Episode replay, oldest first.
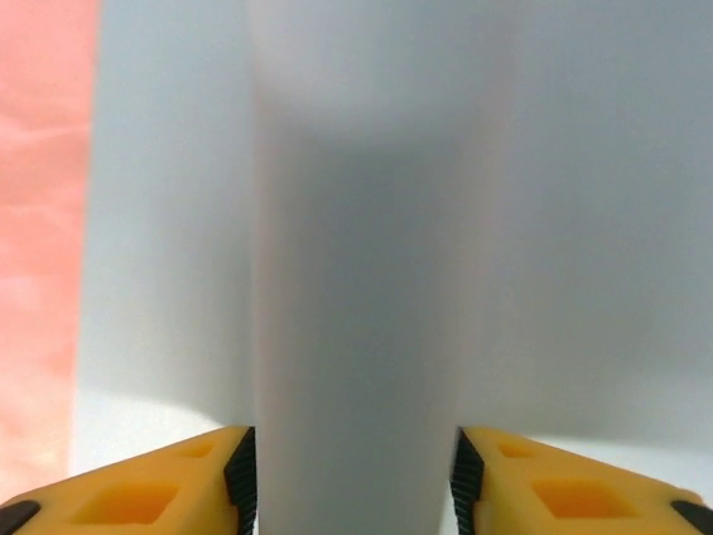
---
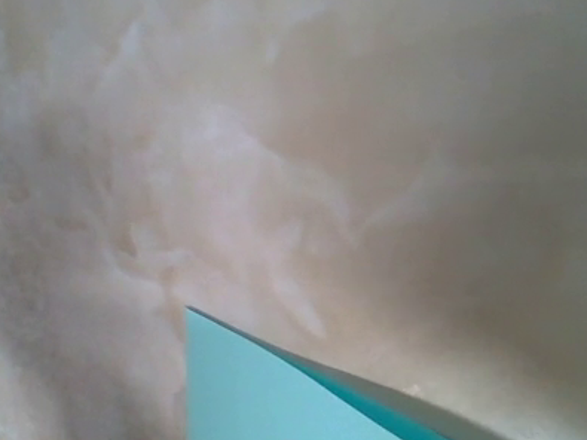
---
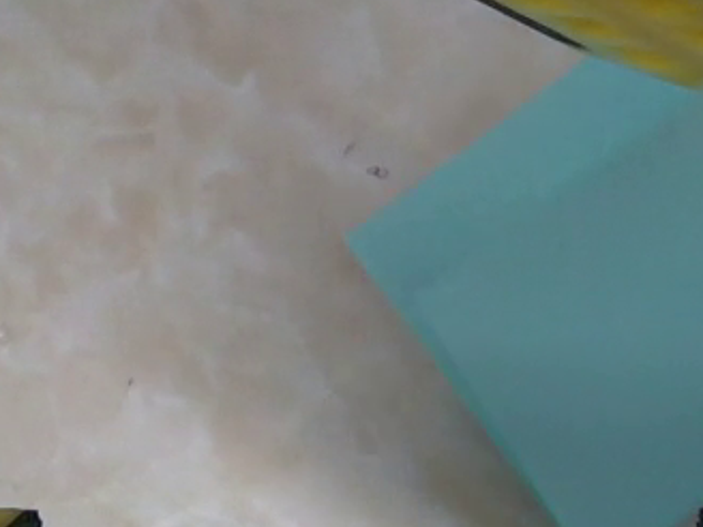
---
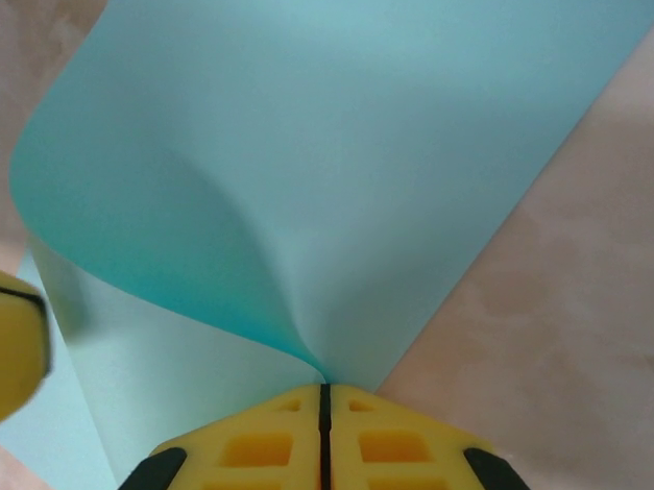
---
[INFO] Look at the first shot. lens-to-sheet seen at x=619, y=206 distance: 87 millimeters
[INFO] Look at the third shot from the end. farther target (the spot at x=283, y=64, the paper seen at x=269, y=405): The paper seen at x=269, y=405
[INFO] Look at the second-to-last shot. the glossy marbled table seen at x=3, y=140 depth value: 238 millimeters
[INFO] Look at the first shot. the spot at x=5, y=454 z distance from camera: 114 millimeters
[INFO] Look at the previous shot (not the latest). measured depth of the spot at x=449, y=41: 216 millimeters
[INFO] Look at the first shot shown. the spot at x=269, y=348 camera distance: 96 millimeters
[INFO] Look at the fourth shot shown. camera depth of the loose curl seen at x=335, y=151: 83 millimeters
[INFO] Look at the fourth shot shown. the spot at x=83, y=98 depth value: 96 millimeters
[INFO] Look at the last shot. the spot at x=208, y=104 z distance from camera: 88 millimeters
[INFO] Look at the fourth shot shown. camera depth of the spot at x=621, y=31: 67 millimeters
